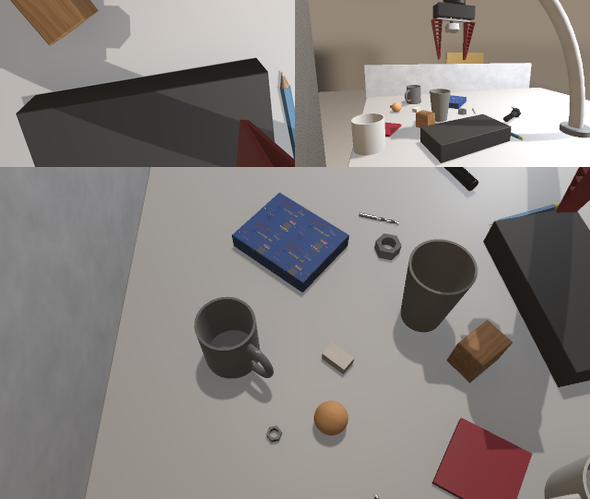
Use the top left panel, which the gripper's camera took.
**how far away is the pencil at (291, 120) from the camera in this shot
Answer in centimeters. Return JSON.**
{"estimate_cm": 33.5}

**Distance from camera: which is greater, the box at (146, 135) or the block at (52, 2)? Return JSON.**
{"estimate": "box"}

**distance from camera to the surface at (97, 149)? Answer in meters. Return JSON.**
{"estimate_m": 0.323}

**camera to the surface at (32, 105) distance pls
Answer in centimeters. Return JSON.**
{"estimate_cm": 32.8}

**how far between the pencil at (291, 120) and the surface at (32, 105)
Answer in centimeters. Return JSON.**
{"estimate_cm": 26.3}

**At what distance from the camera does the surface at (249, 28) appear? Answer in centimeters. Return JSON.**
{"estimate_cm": 31.4}

